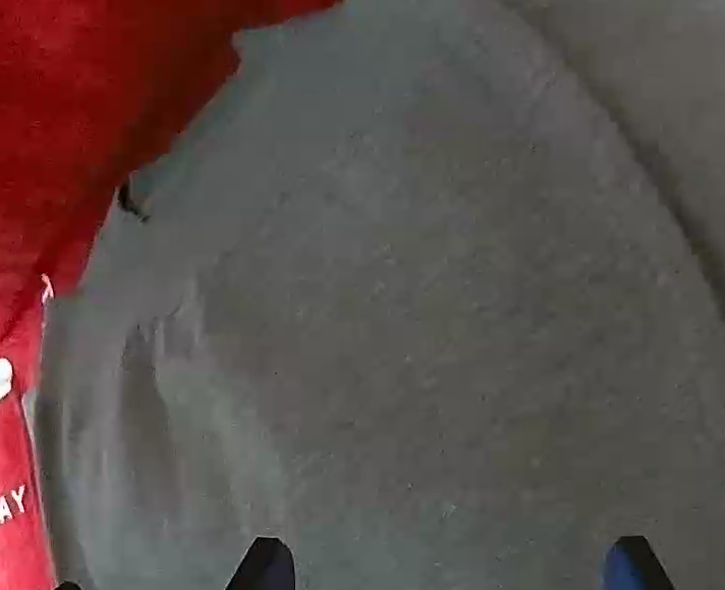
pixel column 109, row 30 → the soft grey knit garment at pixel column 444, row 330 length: 19.8 cm
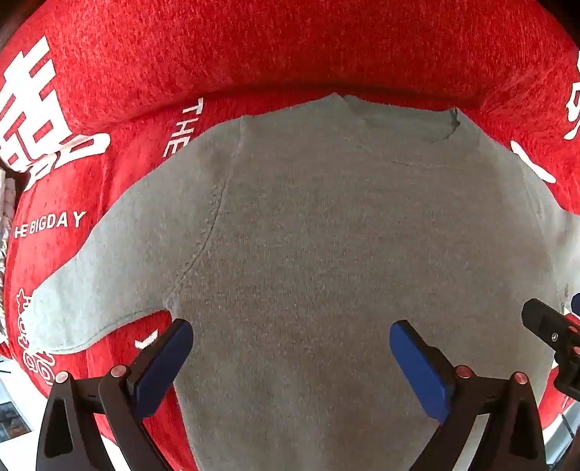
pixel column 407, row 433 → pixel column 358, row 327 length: 10.8 cm
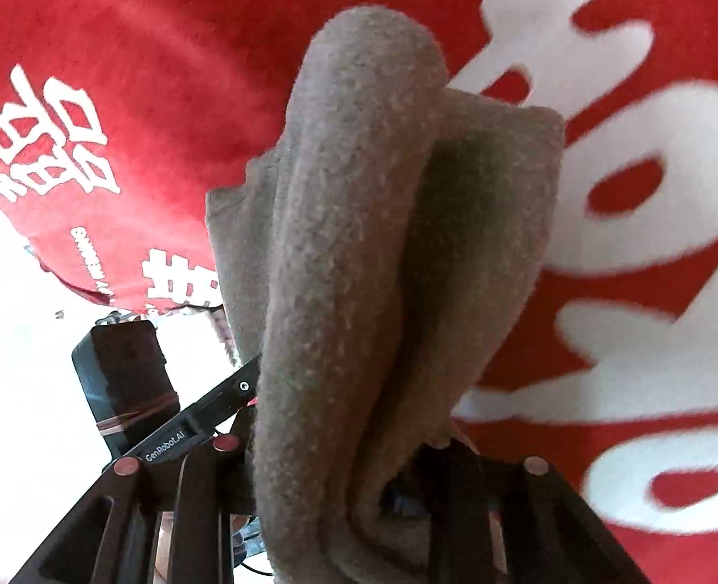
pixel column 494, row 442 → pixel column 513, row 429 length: 1.8 cm
